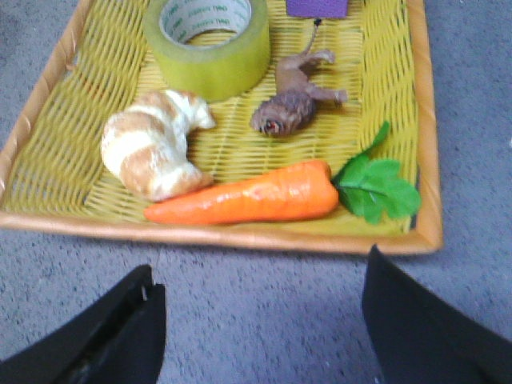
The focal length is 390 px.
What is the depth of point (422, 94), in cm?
27.3
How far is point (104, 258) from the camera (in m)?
0.309
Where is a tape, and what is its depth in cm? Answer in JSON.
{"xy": [221, 71], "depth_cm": 33.3}
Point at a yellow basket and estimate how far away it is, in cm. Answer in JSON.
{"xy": [58, 188], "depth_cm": 29.8}
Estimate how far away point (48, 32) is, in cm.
44.1
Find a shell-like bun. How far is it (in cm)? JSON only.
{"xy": [145, 136], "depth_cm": 28.6}
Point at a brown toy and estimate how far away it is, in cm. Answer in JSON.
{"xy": [290, 110], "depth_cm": 31.3}
